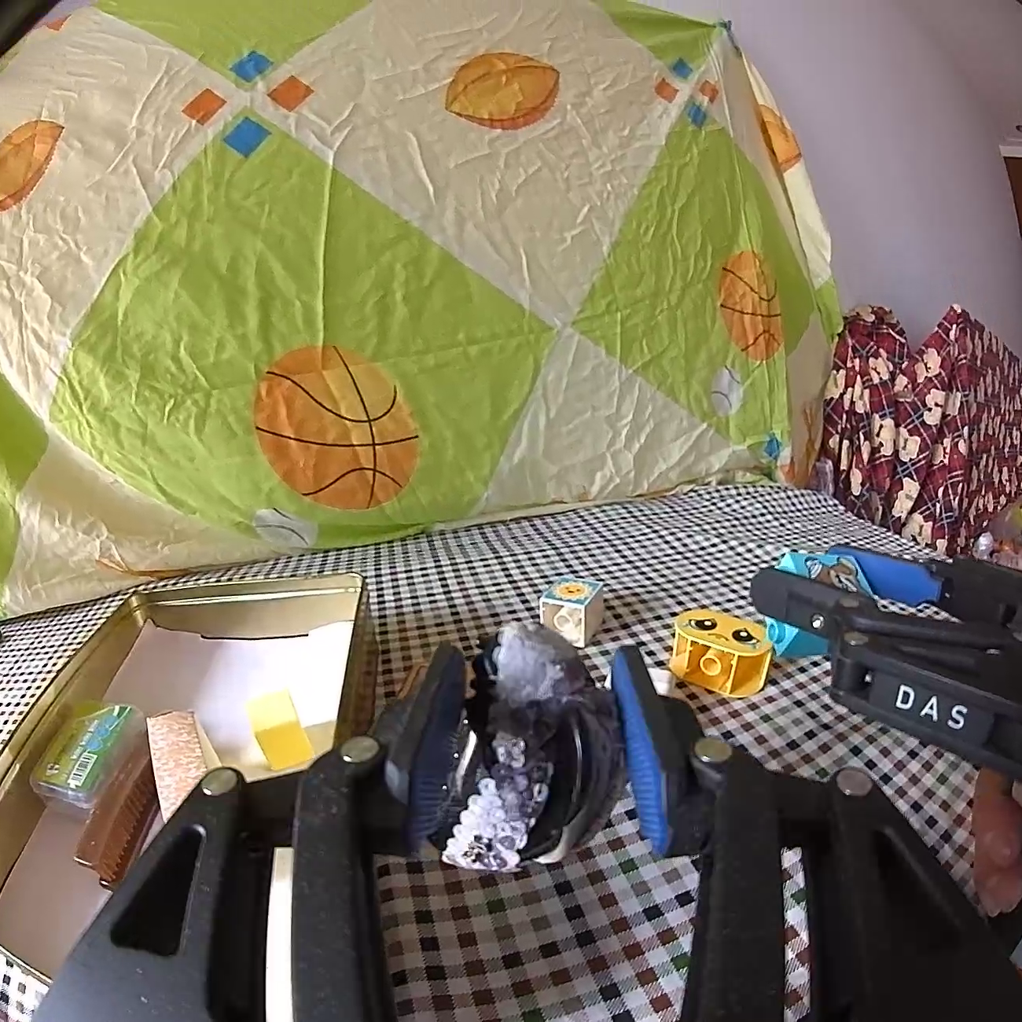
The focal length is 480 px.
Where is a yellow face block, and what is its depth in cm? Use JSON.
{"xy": [721, 649], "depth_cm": 25.3}
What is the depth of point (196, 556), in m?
0.405
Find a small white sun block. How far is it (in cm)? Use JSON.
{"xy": [571, 610], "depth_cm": 30.8}
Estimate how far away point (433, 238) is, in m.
0.386
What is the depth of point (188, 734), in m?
0.155
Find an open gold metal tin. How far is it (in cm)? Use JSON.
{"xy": [159, 602], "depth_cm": 27.3}
